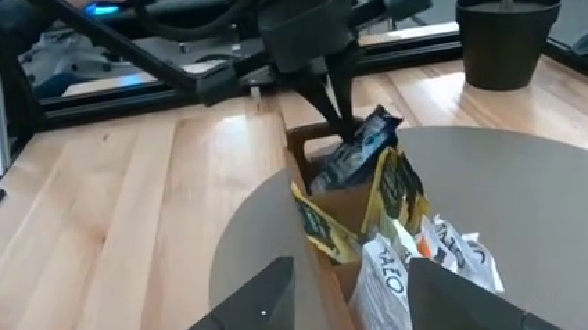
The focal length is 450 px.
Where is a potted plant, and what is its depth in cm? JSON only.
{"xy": [506, 15], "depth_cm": 50.0}
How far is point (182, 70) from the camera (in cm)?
61.9
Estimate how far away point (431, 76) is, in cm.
62.4
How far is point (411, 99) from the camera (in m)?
0.57
